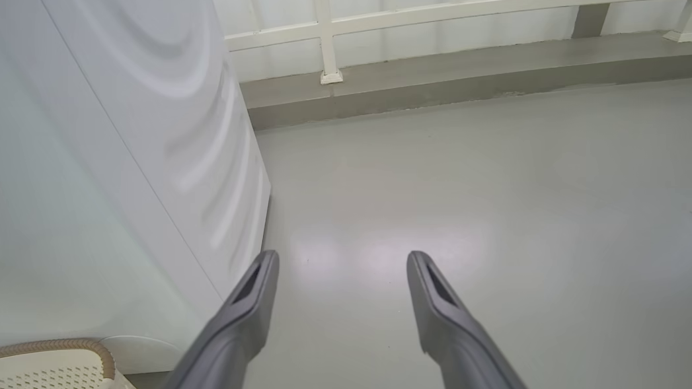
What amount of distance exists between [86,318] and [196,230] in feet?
0.469

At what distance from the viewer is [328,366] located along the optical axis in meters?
0.424

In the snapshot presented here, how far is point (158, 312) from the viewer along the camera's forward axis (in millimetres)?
313

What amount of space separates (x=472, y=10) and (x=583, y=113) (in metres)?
0.407

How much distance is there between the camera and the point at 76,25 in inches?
8.13

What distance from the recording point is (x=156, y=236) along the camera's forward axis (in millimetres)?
272

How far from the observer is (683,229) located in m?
0.534

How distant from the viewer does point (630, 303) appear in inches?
17.75

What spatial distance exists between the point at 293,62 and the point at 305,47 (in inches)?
2.25

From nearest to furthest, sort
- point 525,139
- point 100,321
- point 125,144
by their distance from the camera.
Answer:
point 125,144
point 100,321
point 525,139

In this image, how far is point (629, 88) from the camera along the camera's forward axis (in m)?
0.913

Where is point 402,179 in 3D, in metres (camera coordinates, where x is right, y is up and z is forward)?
(0.125, 0.032, 0.731)

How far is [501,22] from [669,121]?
1.859 feet

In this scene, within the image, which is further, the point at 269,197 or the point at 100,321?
the point at 269,197

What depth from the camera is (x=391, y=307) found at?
1.592ft

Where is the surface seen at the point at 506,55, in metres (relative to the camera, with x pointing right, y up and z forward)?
(0.506, 0.441, 1.055)

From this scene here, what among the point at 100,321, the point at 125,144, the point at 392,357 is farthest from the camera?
the point at 392,357

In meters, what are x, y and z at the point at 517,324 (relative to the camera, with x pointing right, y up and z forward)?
(0.235, -0.180, 0.447)

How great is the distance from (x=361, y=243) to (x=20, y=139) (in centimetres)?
48.4

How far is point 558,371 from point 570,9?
1.176 m

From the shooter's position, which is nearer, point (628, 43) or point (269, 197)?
point (269, 197)

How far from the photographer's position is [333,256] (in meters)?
0.576
